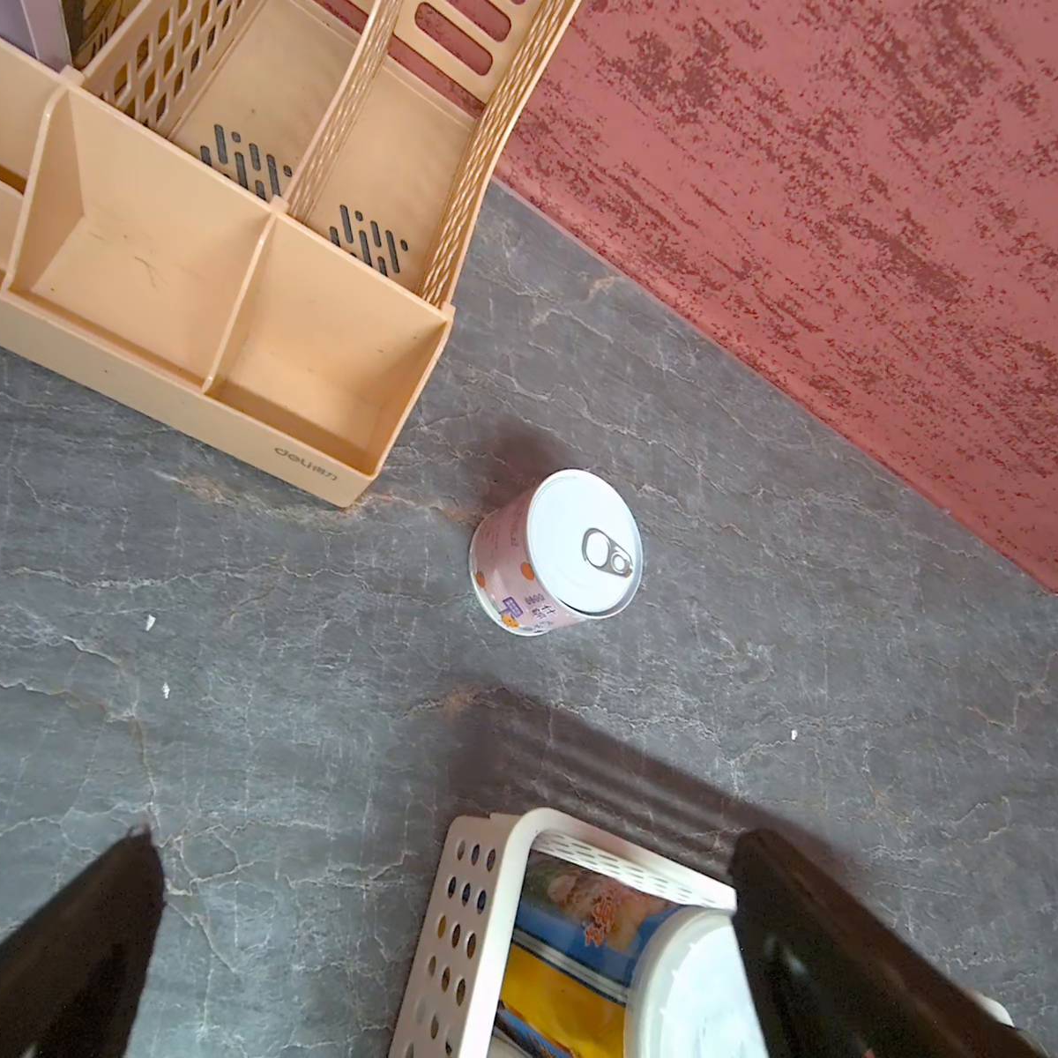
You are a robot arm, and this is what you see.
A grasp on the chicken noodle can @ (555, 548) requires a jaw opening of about 9.4 cm.
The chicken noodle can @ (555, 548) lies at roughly 30.2 cm from the camera.
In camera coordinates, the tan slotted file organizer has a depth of 24.9 cm.
